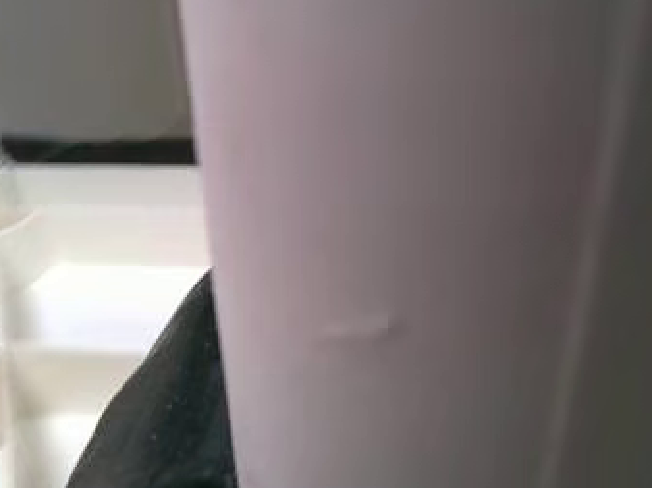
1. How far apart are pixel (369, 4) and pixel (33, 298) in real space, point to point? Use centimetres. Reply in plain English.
The straight-line distance between pixel (369, 4) and pixel (33, 298) is 35.4 cm.
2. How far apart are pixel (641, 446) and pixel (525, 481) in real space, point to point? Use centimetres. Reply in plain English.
The straight-line distance between pixel (641, 446) and pixel (525, 481) is 0.9 cm.
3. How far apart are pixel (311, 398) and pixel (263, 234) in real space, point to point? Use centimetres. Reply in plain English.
The straight-line distance between pixel (311, 398) and pixel (263, 234) is 1.4 cm.
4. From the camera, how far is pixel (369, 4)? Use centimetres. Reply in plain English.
The distance from the camera to pixel (369, 4) comes out to 4.7 cm.
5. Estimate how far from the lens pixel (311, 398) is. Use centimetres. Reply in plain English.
Pixel (311, 398) lies at roughly 6.4 cm from the camera.
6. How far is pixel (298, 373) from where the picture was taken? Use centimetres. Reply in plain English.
The distance from the camera to pixel (298, 373) is 6.4 cm.
